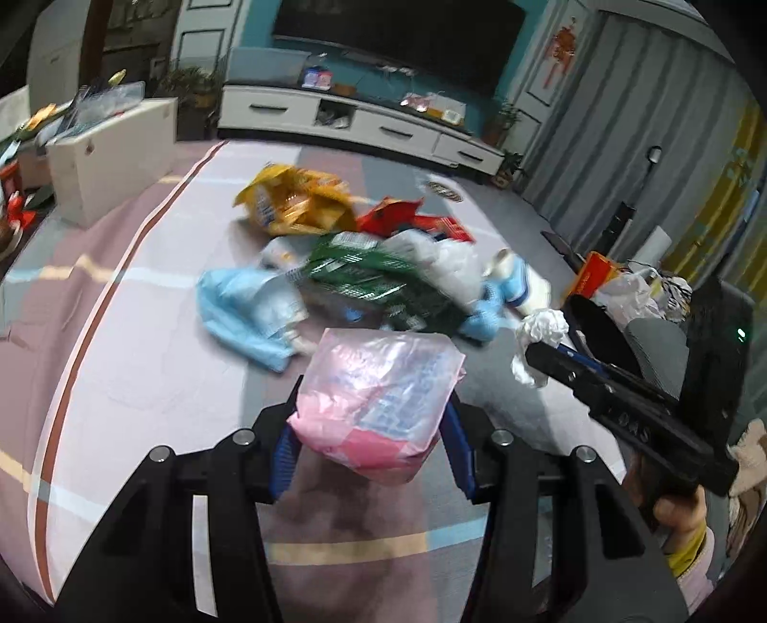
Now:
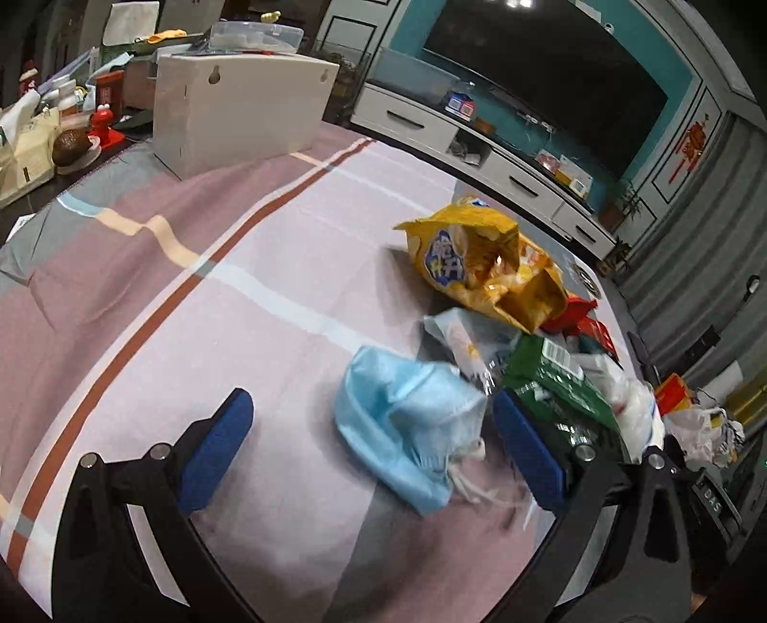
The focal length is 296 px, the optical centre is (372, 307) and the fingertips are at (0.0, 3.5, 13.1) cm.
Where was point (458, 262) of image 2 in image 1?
[272, 208]
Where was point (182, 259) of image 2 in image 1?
[105, 275]
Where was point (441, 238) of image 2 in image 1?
[261, 198]
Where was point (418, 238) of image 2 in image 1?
[248, 205]
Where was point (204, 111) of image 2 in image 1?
[90, 174]
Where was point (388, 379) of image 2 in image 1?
[218, 282]
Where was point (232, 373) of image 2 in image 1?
[146, 328]
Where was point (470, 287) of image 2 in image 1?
[281, 221]
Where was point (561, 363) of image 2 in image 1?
[352, 242]
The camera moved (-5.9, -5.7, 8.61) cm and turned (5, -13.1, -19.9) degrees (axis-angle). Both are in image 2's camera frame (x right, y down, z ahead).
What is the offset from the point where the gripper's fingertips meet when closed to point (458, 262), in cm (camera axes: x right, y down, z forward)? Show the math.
Match in image 1: (272, 208)
Lens distortion: too large to triangulate
Estimated depth ≈ 18.6 cm
Right of the camera ≈ 5.6 cm
Down from the camera ≈ -3.0 cm
From the fingertips = (right, down, depth) - fingertips = (5.6, -3.0, 18.6) - (0.0, 3.5, 13.1) = (5.6, -6.5, 5.5) cm
If I closed now, would that point be between the fingertips? no
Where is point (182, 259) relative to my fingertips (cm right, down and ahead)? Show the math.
Match in image 1: (105, 275)
Lens distortion: too large to triangulate
Estimated depth ≈ 16.7 cm
Right of the camera ≈ -12.8 cm
Down from the camera ≈ -3.3 cm
From the fingertips = (right, down, depth) - fingertips = (-12.8, -3.3, 16.7) - (0.0, 3.5, 13.1) = (-12.8, -6.8, 3.6) cm
If I closed now, would that point be between the fingertips? no
